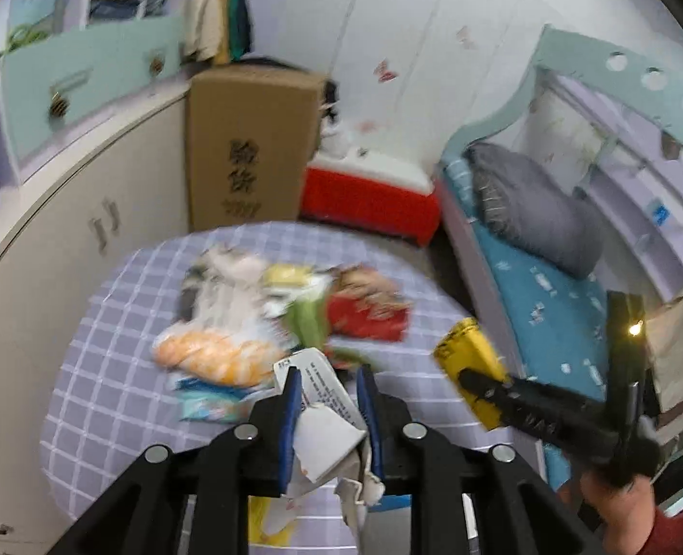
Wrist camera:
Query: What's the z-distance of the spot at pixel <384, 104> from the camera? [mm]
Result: About 1439mm.
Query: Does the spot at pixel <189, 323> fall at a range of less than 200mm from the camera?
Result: No.
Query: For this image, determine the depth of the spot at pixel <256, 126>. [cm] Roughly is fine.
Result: About 86cm.
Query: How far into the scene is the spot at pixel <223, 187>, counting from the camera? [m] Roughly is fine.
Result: About 1.03m.
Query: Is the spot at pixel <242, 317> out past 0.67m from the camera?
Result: No.
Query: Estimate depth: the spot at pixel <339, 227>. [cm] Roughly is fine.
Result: About 166cm.
